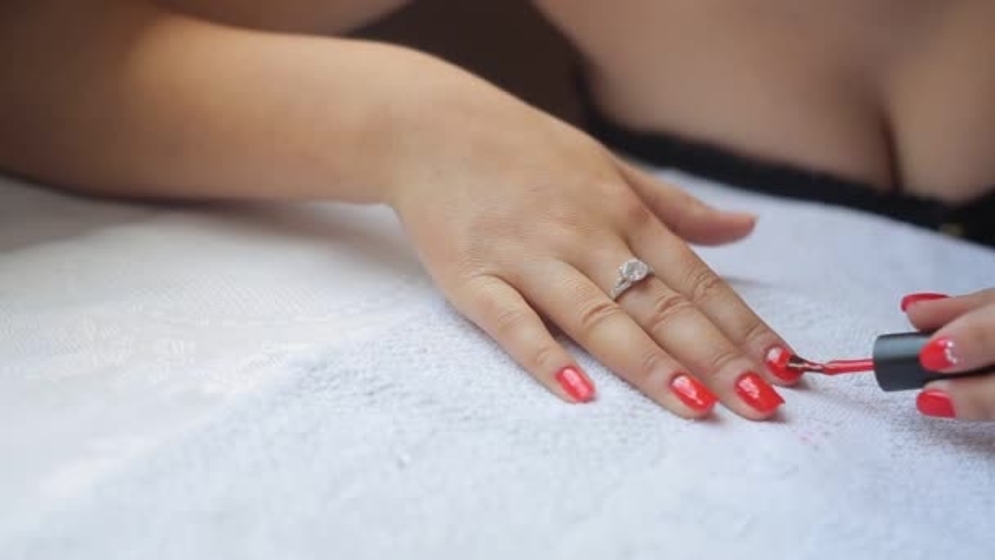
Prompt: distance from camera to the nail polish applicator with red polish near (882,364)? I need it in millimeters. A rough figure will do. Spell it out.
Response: Four hundred eighty-seven millimetres.

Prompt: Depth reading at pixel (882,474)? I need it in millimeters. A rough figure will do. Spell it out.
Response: Four hundred seventy-six millimetres.

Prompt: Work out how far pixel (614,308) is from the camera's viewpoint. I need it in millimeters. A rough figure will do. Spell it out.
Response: Five hundred twenty-five millimetres.

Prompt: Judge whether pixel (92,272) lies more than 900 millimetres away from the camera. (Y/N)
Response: N.

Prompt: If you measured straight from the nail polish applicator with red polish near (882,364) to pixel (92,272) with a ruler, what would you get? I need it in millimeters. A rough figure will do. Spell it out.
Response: Three hundred one millimetres.

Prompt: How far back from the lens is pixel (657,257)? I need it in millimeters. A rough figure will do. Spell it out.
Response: Five hundred fifty-three millimetres.

